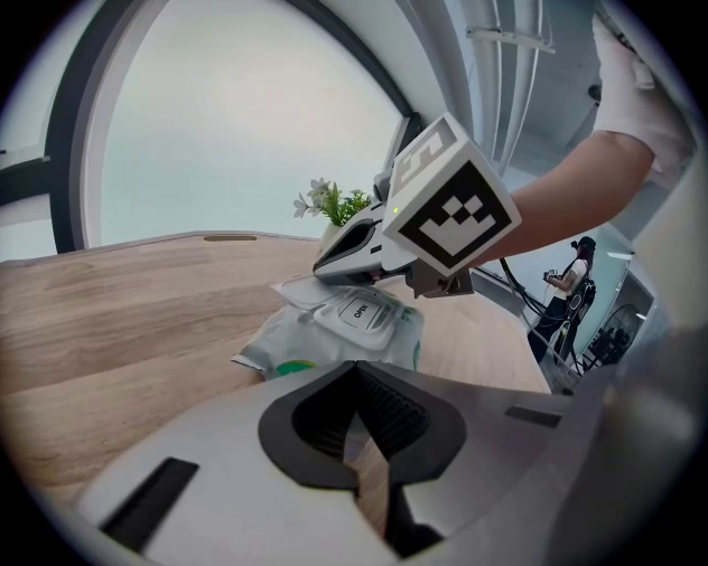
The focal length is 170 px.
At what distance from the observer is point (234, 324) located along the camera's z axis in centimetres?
14.6

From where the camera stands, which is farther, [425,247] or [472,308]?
[472,308]

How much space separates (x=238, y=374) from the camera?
0.351ft

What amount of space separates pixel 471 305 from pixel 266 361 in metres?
0.522

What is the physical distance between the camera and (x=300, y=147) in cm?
65.2

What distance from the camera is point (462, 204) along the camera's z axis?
7.4 cm

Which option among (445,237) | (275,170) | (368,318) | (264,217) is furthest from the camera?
(264,217)

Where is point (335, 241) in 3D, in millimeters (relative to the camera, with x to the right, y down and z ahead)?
(-22, -50, 196)

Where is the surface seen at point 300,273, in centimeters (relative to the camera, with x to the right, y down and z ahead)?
(-9.3, -1.7, 28.6)

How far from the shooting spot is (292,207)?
802mm

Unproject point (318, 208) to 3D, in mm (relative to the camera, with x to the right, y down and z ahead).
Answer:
(-84, -178, 379)

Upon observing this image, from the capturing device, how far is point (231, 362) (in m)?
0.112

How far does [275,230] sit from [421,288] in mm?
847

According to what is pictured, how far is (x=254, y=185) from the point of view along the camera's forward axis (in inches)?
23.60

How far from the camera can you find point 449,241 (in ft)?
0.300

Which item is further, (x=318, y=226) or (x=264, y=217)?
(x=318, y=226)

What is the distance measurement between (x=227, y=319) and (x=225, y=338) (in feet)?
0.087

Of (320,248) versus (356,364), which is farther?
(320,248)

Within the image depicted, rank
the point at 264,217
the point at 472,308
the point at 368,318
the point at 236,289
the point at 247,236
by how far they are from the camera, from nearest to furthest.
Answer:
the point at 368,318 < the point at 236,289 < the point at 247,236 < the point at 472,308 < the point at 264,217

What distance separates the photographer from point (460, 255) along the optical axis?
0.098 meters

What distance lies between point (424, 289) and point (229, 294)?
0.703 ft

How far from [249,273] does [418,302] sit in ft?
1.029

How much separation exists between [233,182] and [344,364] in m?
0.781
